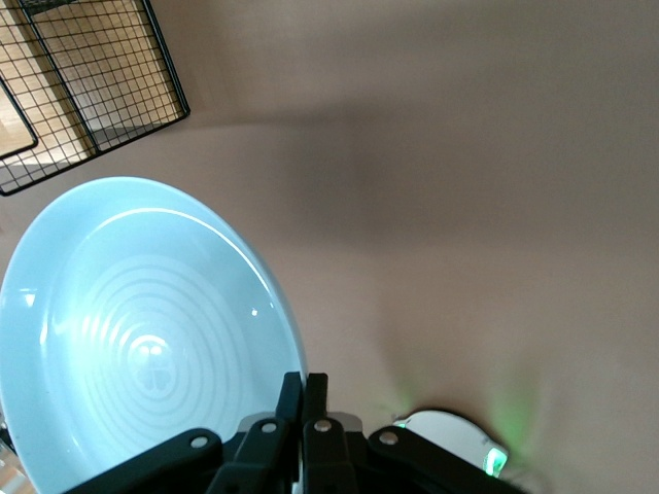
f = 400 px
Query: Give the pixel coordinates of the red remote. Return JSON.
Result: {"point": null}
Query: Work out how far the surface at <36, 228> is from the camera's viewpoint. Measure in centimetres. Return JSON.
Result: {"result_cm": 16.6}
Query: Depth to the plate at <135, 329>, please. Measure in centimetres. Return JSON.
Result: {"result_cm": 18.0}
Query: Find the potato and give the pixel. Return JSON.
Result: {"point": null}
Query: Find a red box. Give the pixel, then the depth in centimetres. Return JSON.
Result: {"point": null, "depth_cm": null}
